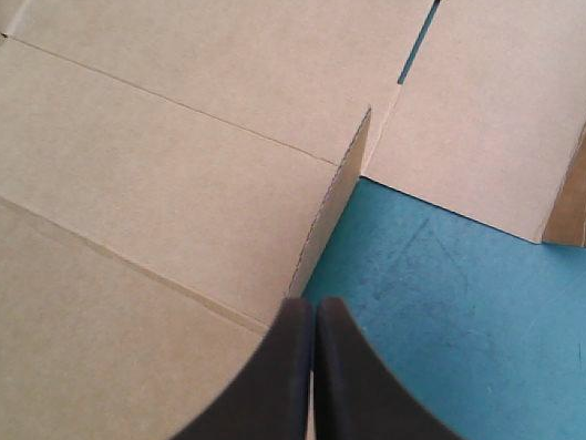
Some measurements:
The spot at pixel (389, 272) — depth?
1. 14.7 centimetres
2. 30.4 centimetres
2

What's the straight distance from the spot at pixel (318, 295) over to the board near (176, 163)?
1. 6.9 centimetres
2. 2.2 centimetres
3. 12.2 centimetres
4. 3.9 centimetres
3

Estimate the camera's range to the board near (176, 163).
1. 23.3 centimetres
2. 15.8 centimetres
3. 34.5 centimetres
3

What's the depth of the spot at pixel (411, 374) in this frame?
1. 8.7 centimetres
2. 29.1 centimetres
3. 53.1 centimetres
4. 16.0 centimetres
2

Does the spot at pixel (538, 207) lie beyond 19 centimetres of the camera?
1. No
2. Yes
2

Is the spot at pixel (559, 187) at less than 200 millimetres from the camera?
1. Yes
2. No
2

